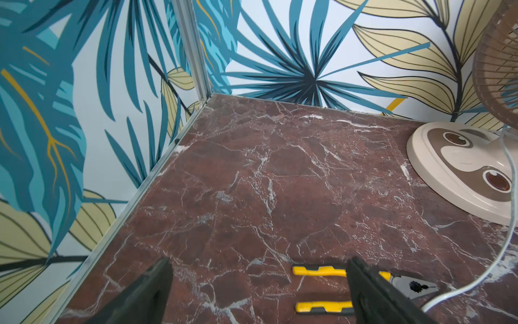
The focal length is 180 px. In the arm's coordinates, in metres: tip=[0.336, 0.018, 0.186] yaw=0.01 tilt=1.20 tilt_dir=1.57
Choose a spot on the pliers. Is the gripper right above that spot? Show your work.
Pliers: at (412, 287)
Going straight down, the gripper lands at: (253, 305)
Gap right in the image ≈ 0.197 m
Gap up in the image ≈ 0.015 m
Image right, in the arm's axes = (cos(yaw), sin(yaw)) = (cos(0.01), sin(0.01)) = (1.000, 0.010)
Image up, in the arm's axes = (-sin(yaw), cos(yaw)) = (-0.010, 1.000)
Move = gap right × image right + gap up × image up = 0.197 × (1.000, 0.010) + 0.015 × (-0.010, 1.000) = (0.197, 0.017) m
New position = tip + move = (0.336, 0.018) + (0.197, 0.017) = (0.533, 0.035) m
Length of the move = √(0.197² + 0.017²) = 0.198 m
Lined up (within 0.02 m)? 0.198 ≥ 0.02, so no
